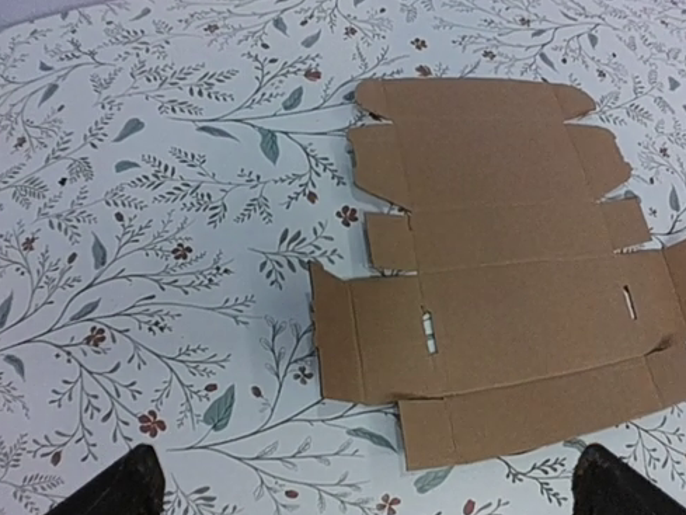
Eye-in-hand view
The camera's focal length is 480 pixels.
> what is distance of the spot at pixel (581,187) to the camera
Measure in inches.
15.2 in
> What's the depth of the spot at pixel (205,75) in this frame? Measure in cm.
41.3 cm
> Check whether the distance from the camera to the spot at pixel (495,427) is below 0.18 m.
no
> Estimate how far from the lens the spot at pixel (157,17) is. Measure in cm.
44.5 cm
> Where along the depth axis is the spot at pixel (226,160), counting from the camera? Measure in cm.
37.7 cm
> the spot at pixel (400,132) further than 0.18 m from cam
yes
